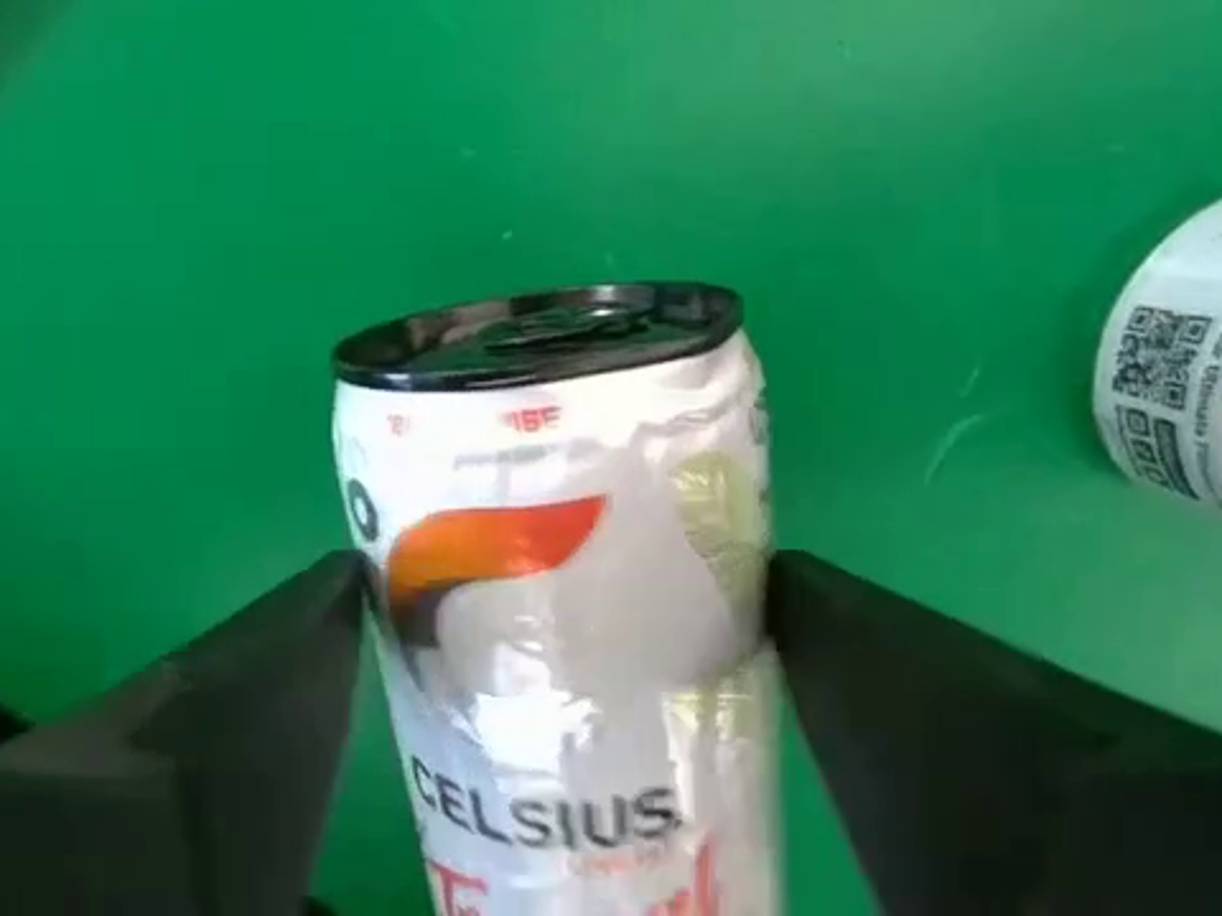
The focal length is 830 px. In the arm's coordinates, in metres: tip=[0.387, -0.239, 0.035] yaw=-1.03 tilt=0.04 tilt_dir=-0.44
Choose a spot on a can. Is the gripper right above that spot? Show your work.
Can: at (548, 423)
Spot straight below the gripper: (588, 599)
Offset right in the image ≈ -0.008 m
Offset up in the image ≈ 0.030 m
Image right, in the arm's axes = (cos(yaw), sin(yaw)) = (cos(-1.03), sin(-1.03)) = (0.515, -0.857)
Image up, in the arm's axes = (-sin(yaw), cos(yaw)) = (0.857, 0.515)
Move = offset right × image right + offset up × image up = -0.008 × (0.515, -0.857) + 0.030 × (0.857, 0.515) = (0.022, 0.022) m
New position = tip + move = (0.387, -0.239) + (0.022, 0.022) = (0.409, -0.217) m
Length of the move = √(0.022² + 0.022²) = 0.031 m
Lined up (within 0.02 m)? 0.031 ≥ 0.02, so no
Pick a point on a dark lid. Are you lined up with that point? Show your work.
Dark lid: at (543, 354)
Spot straight below the gripper: (588, 599)
Offset right in the image ≈ -0.007 m
Offset up in the image ≈ 0.035 m
Image right, in the arm's axes = (cos(yaw), sin(yaw)) = (cos(-1.03), sin(-1.03)) = (0.515, -0.857)
Image up, in the arm's axes = (-sin(yaw), cos(yaw)) = (0.857, 0.515)
Move = offset right × image right + offset up × image up = -0.007 × (0.515, -0.857) + 0.035 × (0.857, 0.515) = (0.026, 0.024) m
New position = tip + move = (0.387, -0.239) + (0.026, 0.024) = (0.413, -0.215) m
Length of the move = √(0.026² + 0.024²) = 0.035 m
Lined up (within 0.02 m)? 0.035 ≥ 0.02, so no
